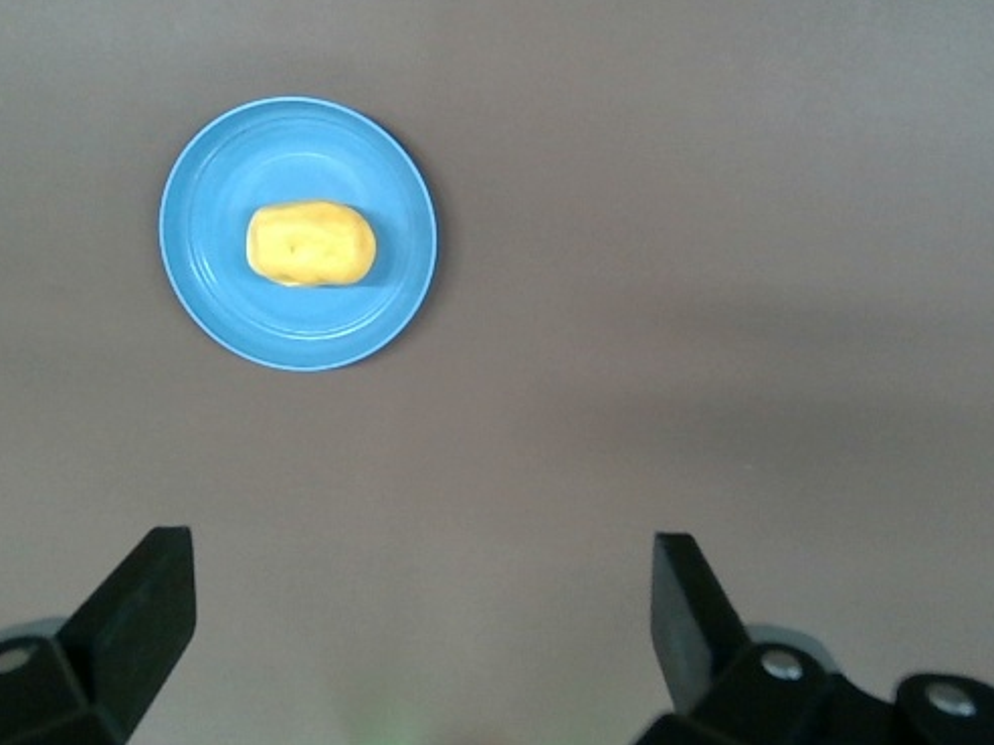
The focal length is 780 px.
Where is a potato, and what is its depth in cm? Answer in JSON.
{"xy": [304, 243], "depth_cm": 52.4}
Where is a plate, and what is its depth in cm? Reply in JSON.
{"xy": [277, 150], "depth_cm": 56.0}
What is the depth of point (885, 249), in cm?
57.2
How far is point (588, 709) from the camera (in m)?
0.65
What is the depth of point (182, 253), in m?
0.57
